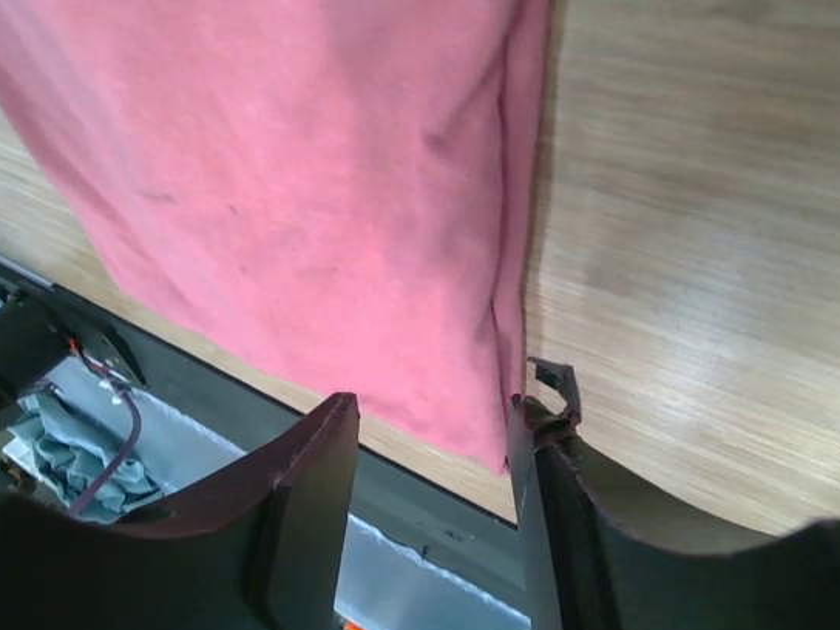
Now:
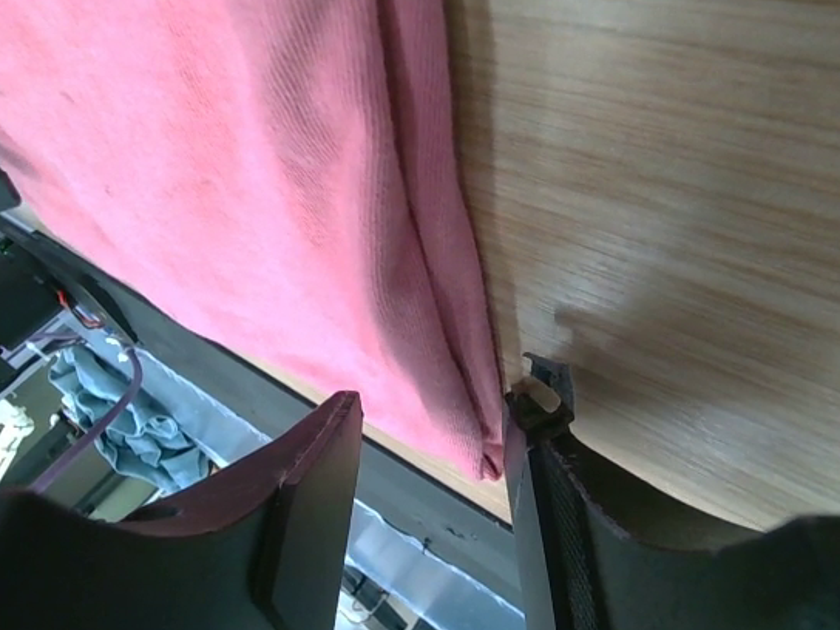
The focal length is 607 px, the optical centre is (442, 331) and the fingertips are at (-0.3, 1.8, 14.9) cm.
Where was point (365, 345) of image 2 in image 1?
[429, 376]
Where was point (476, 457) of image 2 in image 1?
[503, 457]
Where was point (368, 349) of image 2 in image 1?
[431, 379]
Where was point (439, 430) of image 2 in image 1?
[478, 436]
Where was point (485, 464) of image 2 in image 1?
[505, 465]
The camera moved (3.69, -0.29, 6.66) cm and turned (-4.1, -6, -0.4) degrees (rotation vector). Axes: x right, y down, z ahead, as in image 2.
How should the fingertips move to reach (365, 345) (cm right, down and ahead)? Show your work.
In image 1: (429, 376)
Lens distortion: small
With the camera's turn undone = (429, 376) rotated by (4.1, 6, 0.4) degrees = (492, 333)
Parallax in x = 492 - 365 = 127 px
Pixels from centre = 492 - 442 = 50 px
Depth = (focal length × move right - pixels from centre × move ahead) / parallax = (607 × 3.69 - 50 × 6.66) / 127 = (2239.83 - 333) / 127 = 1906.83 / 127 = 15.0 cm
Right of the camera = (x - centre x) × depth / focal length = (365 - 442) × 15.0 / 607 = -1.9 cm
Down from the camera = (y - centre y) × depth / focal length = (345 - 331) × 15.0 / 607 = 0.3 cm
Offset = (right, down, depth) - fingertips = (-1.9, 0.3, 15.0) - (-0.3, 1.8, 14.9) = (-1.6, -1.5, 0.1) cm
Between the fingers? maybe
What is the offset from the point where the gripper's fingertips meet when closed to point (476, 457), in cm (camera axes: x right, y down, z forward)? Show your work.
In image 1: (503, 457)
Lens distortion: small
With the camera's turn undone = (503, 457) rotated by (4.1, 6, 0.4) degrees = (566, 415)
Parallax in x = 566 - 476 = 90 px
Pixels from centre = 566 - 442 = 124 px
Depth = (focal length × move right - pixels from centre × move ahead) / parallax = (607 × 3.69 - 124 × 6.66) / 90 = (2239.83 - 825.84) / 90 = 1413.99 / 90 = 15.7 cm
Right of the camera = (x - centre x) × depth / focal length = (476 - 442) × 15.7 / 607 = 0.9 cm
Down from the camera = (y - centre y) × depth / focal length = (457 - 331) × 15.7 / 607 = 3.3 cm
Offset = (right, down, depth) - fingertips = (0.9, 3.3, 15.7) - (-0.3, 1.8, 14.9) = (1.2, 1.5, 0.8) cm
Between the fingers? maybe
